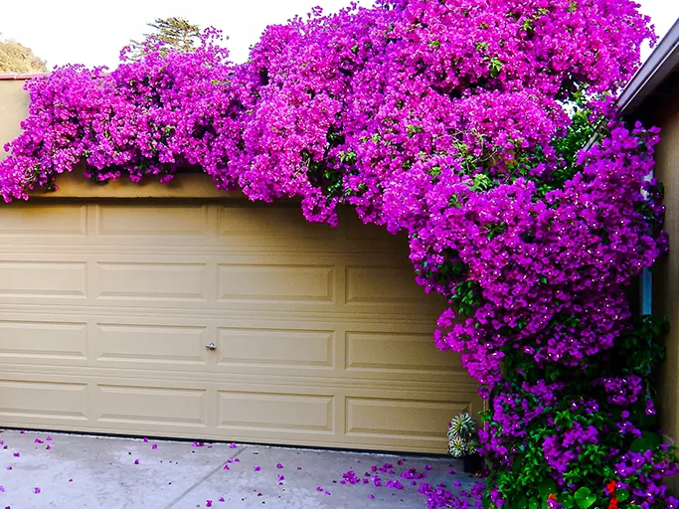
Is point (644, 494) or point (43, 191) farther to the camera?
point (43, 191)

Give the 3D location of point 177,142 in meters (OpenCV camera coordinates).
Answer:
(-1.23, -0.85, 6.04)

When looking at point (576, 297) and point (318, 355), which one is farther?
point (318, 355)

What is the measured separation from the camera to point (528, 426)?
4.17 metres

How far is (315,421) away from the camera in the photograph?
6.37m

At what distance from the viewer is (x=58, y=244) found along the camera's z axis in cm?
667

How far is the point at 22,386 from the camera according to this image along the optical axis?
22.0 feet

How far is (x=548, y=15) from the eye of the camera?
16.8 feet

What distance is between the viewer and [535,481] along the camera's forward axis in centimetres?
409

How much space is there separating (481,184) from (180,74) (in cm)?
285

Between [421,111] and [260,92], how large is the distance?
4.44ft

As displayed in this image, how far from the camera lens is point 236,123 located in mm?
5888

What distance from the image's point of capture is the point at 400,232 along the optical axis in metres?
6.28

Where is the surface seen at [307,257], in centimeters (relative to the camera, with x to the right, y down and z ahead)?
(-25, 3, 637)

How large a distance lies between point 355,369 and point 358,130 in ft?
6.59

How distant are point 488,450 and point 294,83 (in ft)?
8.96

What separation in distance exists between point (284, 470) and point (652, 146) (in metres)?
3.32

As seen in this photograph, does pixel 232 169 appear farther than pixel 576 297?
Yes

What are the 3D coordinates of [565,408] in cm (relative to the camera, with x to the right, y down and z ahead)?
(114, 78, 411)

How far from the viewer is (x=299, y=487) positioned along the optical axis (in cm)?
541

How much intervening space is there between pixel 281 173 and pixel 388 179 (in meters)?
0.76
